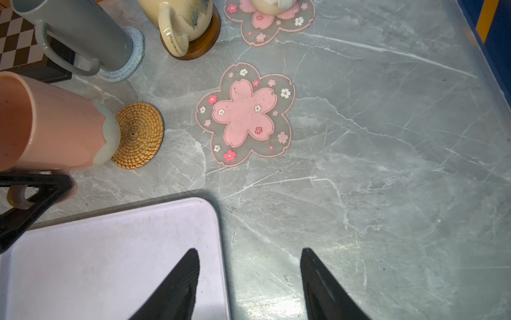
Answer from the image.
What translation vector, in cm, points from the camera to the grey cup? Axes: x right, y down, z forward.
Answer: (-24.1, -17.3, 24.6)
